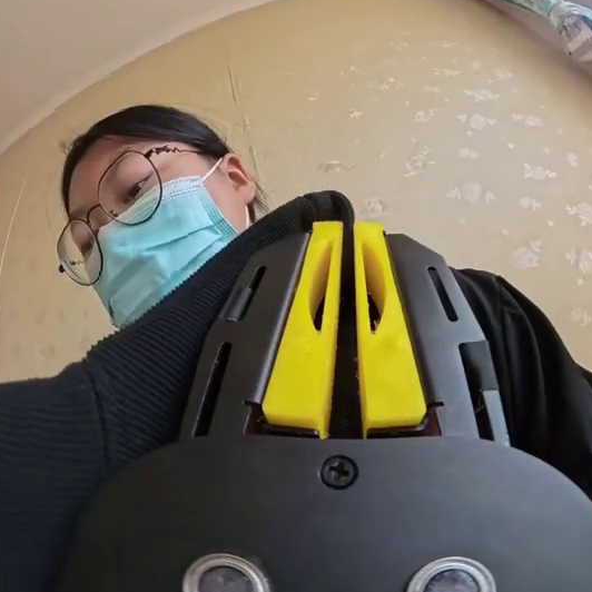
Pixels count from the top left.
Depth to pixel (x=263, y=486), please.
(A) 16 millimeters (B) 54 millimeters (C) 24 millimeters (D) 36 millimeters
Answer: (B)
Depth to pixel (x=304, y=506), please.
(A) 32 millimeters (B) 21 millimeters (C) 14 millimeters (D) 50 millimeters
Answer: (D)
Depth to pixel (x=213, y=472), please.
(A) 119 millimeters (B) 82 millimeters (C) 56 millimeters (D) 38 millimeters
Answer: (C)
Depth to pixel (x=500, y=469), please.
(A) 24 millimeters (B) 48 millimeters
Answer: (B)
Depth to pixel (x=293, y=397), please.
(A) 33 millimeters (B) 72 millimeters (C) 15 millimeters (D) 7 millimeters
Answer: (B)
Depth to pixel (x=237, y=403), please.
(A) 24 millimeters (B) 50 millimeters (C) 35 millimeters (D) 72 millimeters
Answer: (D)
